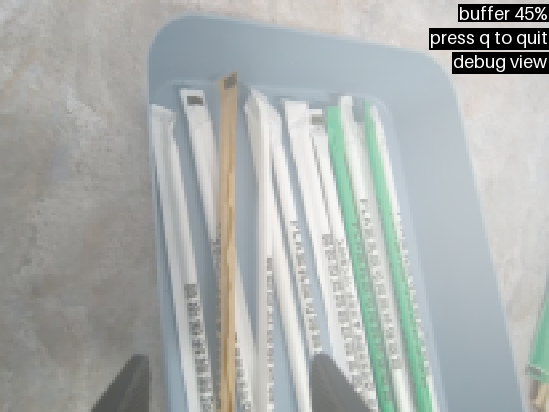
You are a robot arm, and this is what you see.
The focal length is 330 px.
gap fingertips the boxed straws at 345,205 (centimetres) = 12
